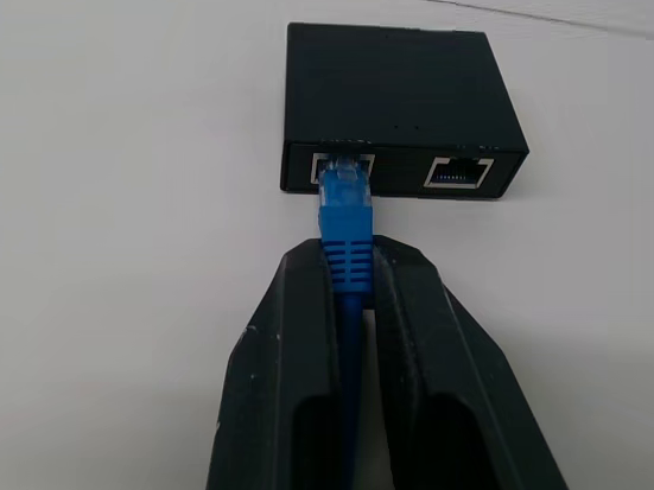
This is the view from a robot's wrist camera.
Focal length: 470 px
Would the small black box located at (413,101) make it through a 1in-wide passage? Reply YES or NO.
NO.
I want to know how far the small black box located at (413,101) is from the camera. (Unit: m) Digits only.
0.107
